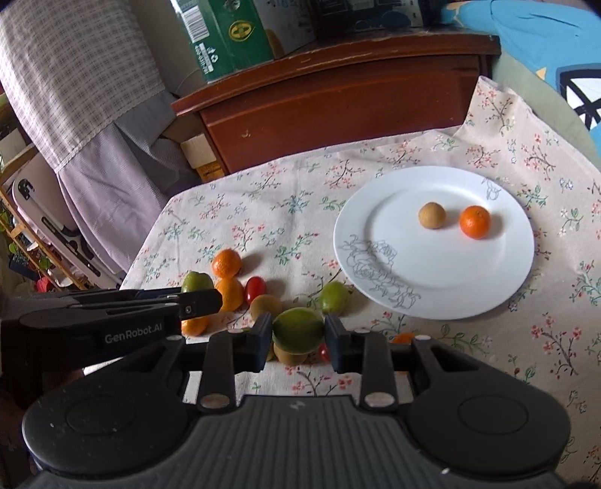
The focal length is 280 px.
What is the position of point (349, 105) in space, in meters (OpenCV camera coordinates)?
(0.077, -0.212, 0.358)

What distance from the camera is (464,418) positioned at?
44 mm

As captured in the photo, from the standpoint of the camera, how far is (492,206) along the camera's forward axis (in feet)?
0.80

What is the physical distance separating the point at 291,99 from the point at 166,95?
469 millimetres

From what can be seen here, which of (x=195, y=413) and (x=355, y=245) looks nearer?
(x=195, y=413)

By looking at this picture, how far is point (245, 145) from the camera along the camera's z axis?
1.403 feet

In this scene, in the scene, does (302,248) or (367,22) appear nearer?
(302,248)

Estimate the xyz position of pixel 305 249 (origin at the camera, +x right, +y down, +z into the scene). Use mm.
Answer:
(10, -4, 304)

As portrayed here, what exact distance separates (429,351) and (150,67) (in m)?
0.80

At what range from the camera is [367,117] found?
1.210 ft

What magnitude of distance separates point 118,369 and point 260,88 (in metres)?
0.40

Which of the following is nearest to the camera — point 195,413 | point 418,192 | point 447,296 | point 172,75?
point 195,413

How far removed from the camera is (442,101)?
12.74 inches

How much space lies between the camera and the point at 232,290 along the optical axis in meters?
0.26

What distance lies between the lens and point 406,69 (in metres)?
0.30

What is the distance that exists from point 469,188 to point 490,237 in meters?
0.07

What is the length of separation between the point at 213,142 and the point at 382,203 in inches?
12.00

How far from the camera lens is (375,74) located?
1.033 ft

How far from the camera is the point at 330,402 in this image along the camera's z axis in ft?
0.18

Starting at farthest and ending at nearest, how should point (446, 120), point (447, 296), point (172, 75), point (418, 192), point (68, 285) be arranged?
point (68, 285) → point (172, 75) → point (446, 120) → point (418, 192) → point (447, 296)

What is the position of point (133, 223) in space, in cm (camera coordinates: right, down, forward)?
(-41.2, -7.3, 62.1)

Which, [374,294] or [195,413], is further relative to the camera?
[374,294]

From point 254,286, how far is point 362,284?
10.3 cm
